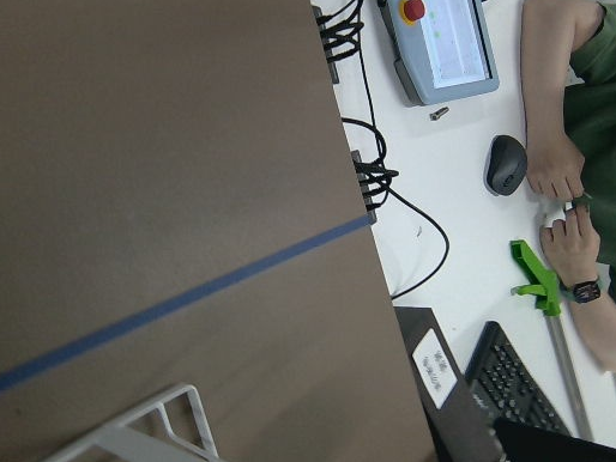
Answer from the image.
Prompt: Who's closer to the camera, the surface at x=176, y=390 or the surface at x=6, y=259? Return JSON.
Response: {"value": "surface at x=6, y=259"}

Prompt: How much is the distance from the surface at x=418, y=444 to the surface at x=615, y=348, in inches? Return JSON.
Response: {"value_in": 26.4}

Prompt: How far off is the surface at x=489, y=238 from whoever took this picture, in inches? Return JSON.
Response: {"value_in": 35.1}

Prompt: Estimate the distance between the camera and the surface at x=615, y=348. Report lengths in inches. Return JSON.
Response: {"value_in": 41.7}

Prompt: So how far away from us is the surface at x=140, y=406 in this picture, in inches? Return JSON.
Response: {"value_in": 14.7}

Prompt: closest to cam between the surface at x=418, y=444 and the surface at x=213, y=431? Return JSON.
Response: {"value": "surface at x=213, y=431"}

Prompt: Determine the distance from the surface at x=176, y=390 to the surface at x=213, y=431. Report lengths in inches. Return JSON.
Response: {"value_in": 2.1}

